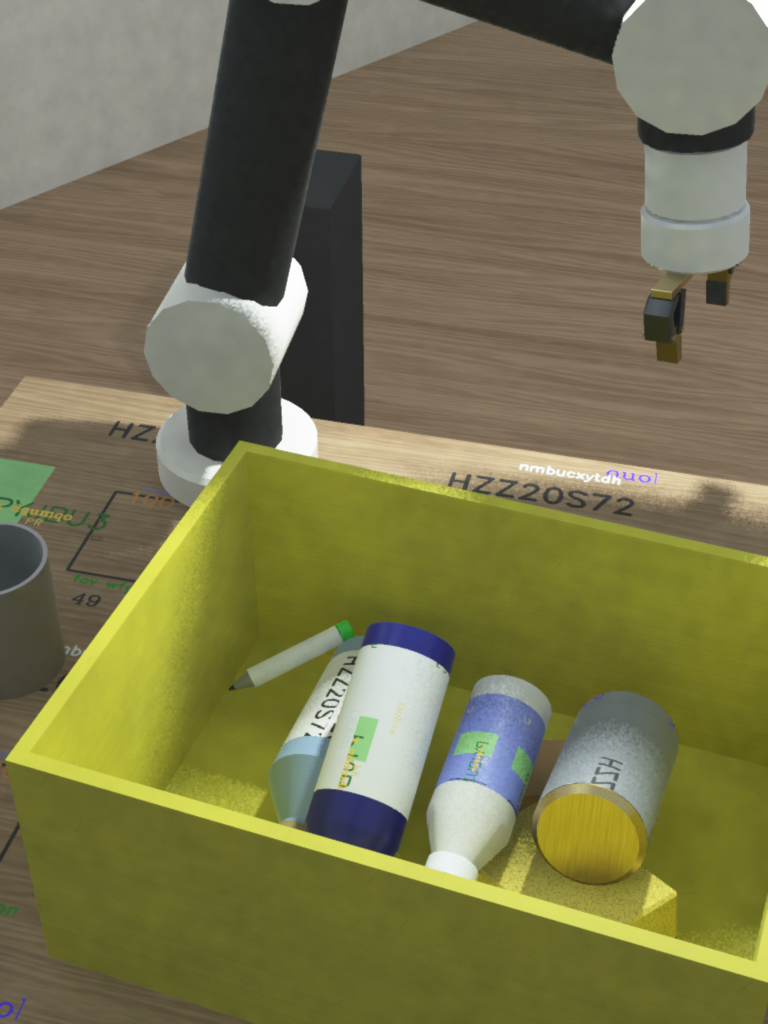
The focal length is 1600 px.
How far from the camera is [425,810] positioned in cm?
102.5

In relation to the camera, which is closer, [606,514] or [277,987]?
[277,987]

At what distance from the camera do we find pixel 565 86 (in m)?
3.993

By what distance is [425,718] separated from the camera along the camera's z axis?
0.938 metres

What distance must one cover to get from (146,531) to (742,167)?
524mm

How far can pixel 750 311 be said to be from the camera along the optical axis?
10.386 feet

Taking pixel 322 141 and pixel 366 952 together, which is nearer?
pixel 366 952

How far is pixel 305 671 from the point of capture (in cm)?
112.3

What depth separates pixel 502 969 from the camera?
794 mm

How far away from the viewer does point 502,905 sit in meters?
0.763

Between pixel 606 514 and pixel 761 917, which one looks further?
pixel 606 514

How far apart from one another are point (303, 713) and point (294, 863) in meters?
0.217

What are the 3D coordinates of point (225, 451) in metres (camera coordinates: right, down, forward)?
(-0.124, -0.047, 1.254)

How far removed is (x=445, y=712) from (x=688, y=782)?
169 mm

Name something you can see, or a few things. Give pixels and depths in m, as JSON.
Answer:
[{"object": "marker", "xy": [294, 656], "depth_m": 1.058}, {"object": "bottle", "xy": [486, 774], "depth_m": 0.922}]

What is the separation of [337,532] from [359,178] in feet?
4.169

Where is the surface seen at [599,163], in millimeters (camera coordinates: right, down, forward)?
(495, -800, 3666)

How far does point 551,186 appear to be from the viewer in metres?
3.579
